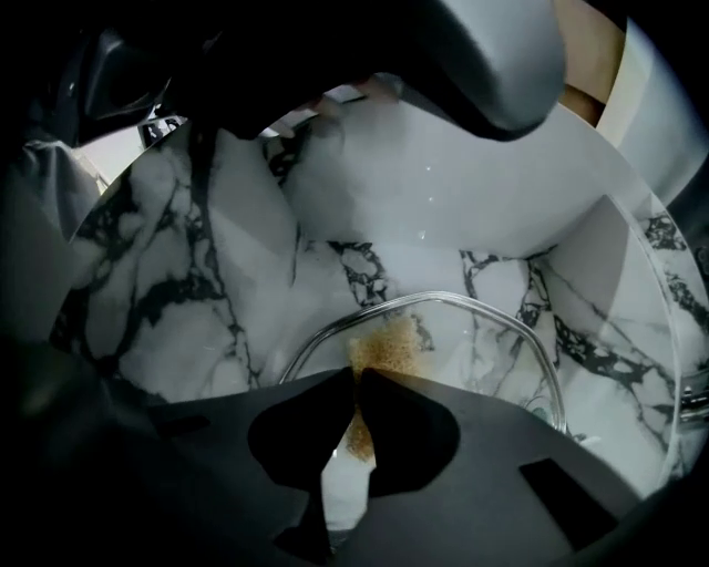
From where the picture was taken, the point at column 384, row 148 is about 0.098 m away.
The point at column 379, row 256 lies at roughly 0.186 m from the camera.
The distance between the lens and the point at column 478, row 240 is 0.164 m.
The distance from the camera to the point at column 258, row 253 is 0.121 m.
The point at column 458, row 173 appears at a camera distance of 0.103 m.
